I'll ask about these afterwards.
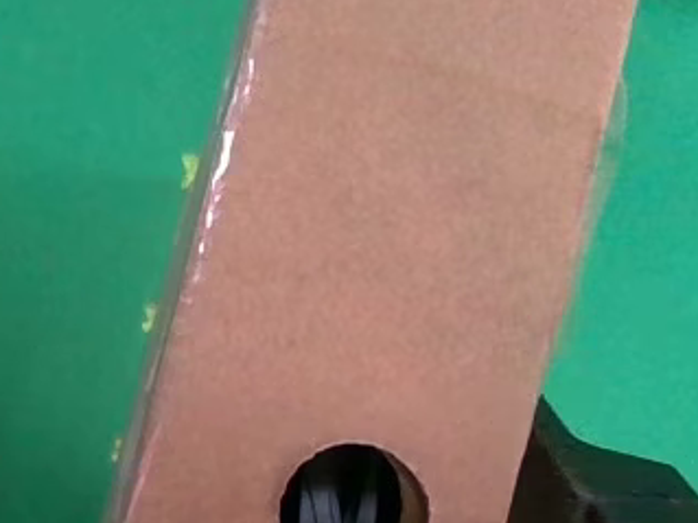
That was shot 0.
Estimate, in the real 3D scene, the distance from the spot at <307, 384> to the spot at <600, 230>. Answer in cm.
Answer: Approx. 29.4 centimetres.
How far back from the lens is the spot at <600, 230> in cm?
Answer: Approx. 40.0 centimetres.
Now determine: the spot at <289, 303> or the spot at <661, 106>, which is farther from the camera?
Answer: The spot at <661, 106>.
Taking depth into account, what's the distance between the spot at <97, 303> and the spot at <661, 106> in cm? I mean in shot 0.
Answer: Approx. 23.3 centimetres.
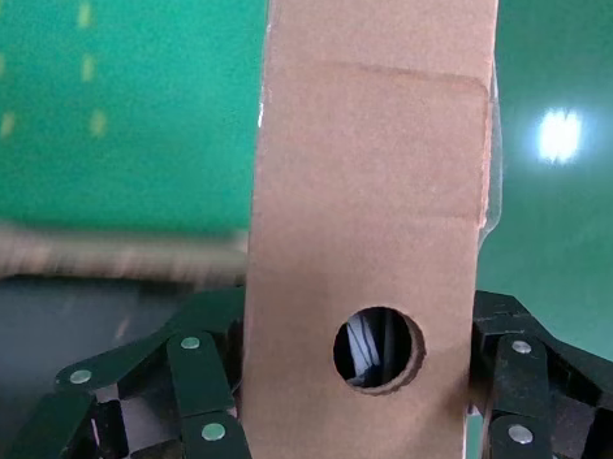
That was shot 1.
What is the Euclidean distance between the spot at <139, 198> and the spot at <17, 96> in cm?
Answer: Approx. 13.6 centimetres.
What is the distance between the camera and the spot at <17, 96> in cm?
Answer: Approx. 51.6 centimetres.
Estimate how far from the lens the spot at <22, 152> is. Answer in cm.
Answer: Approx. 51.9 centimetres.
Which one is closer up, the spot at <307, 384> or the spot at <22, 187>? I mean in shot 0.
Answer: The spot at <307, 384>.
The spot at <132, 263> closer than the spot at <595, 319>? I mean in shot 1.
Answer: Yes.
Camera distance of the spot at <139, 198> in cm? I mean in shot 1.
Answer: Approx. 54.8 centimetres.
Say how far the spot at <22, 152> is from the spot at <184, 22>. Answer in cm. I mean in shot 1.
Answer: Approx. 19.1 centimetres.
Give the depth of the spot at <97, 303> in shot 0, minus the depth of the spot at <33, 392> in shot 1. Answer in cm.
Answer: -21.4 centimetres.
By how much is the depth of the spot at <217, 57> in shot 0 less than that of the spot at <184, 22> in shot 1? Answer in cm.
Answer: 16.9 centimetres.
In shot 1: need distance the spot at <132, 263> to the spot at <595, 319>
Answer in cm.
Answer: Approx. 55.5 centimetres.
